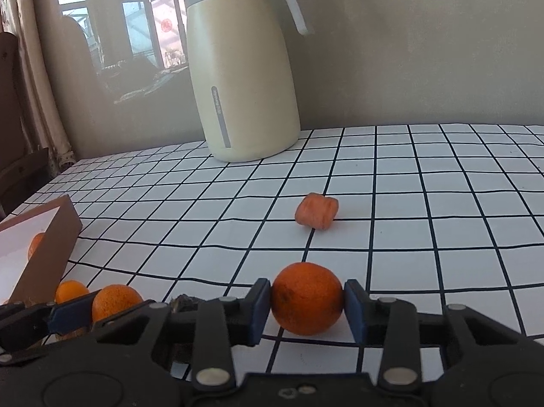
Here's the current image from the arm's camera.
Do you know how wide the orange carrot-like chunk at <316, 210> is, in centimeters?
The orange carrot-like chunk at <316, 210>: about 2.9 cm.
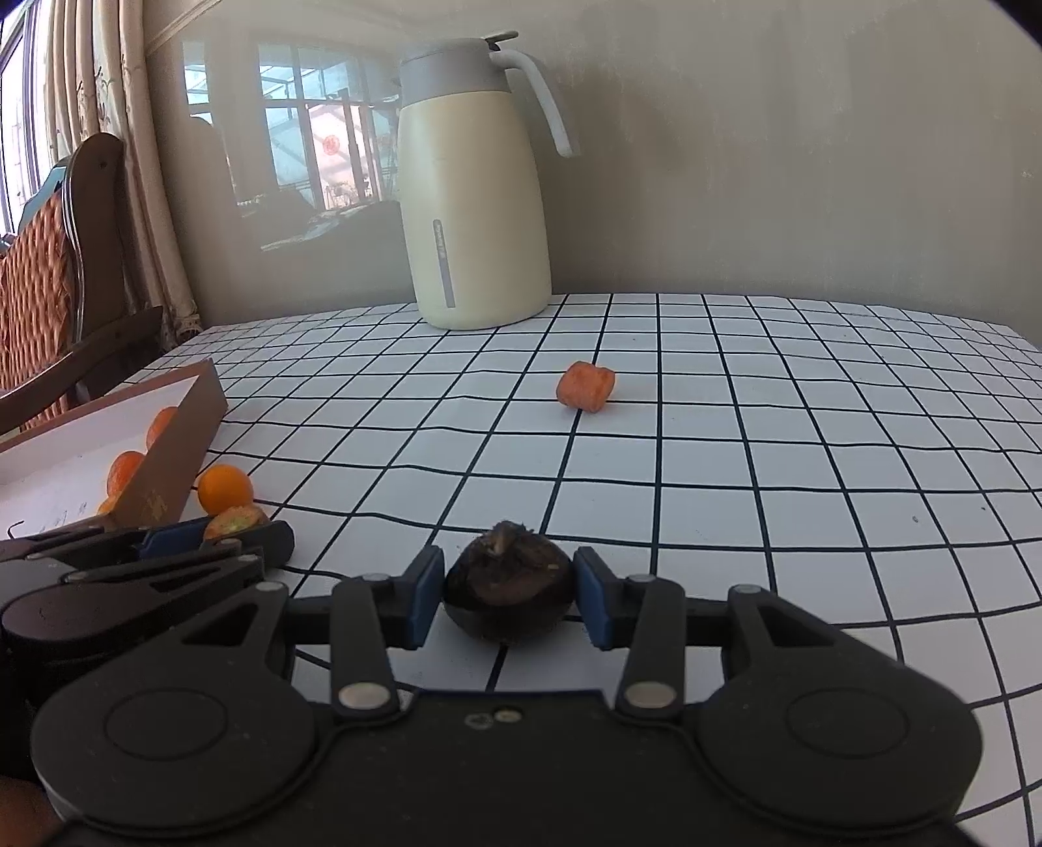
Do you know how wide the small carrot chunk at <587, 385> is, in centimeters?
The small carrot chunk at <587, 385>: about 3.0 cm.
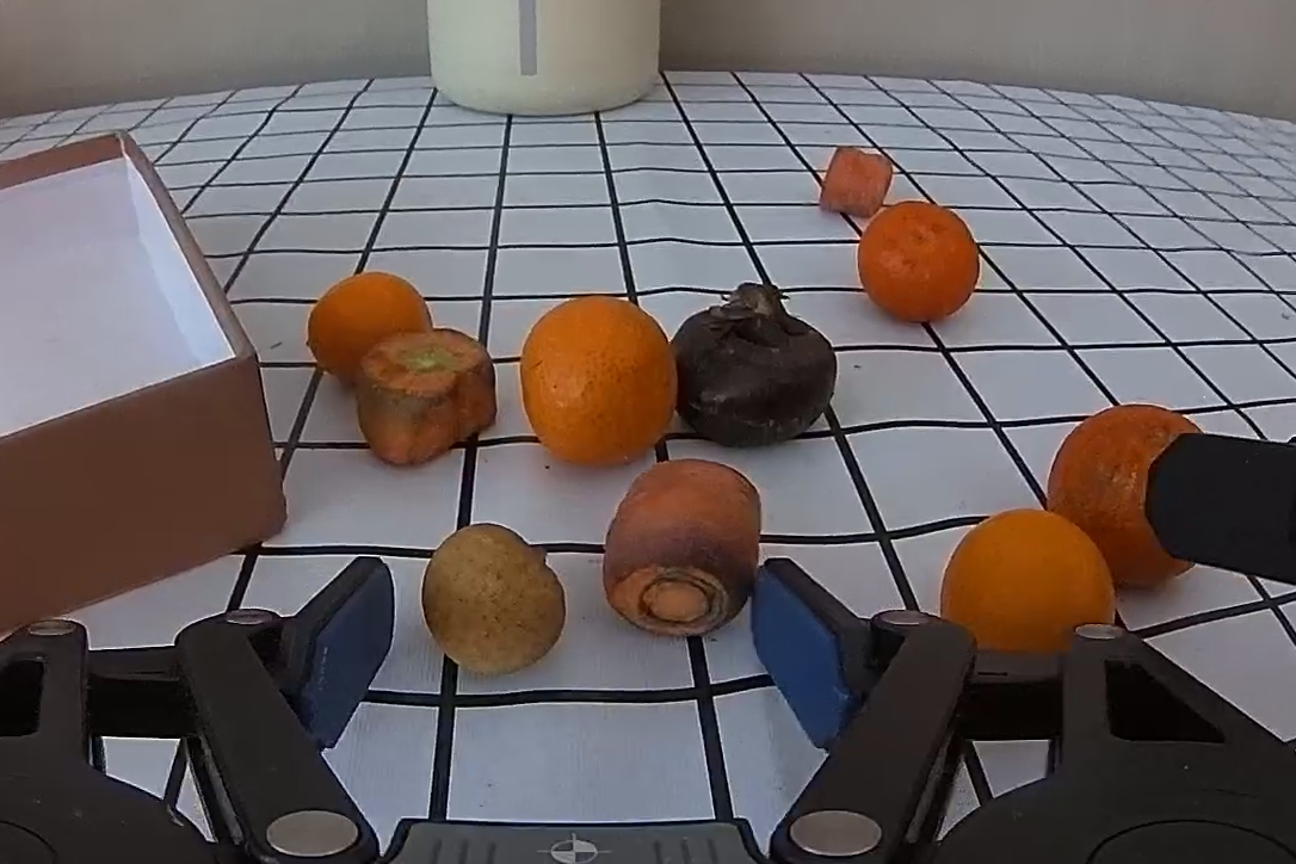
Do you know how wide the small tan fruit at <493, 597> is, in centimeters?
The small tan fruit at <493, 597>: about 2.5 cm.
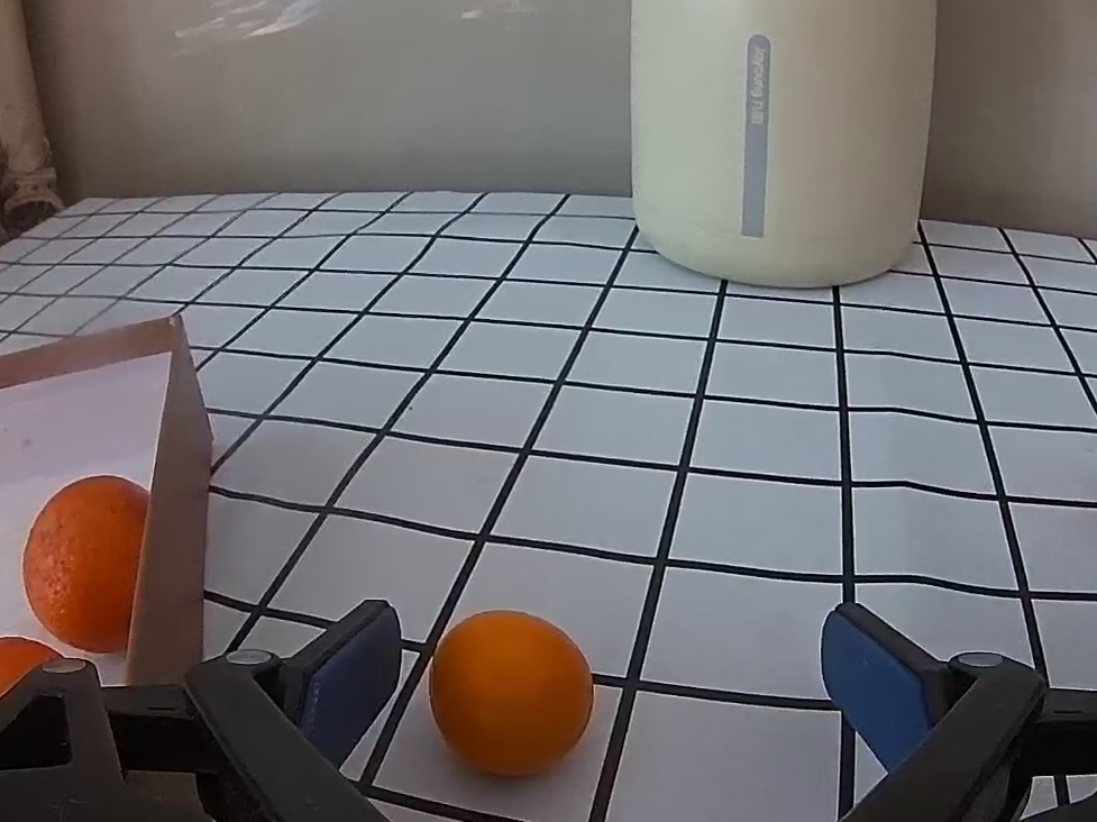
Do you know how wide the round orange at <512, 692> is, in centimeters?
The round orange at <512, 692>: about 3.1 cm.
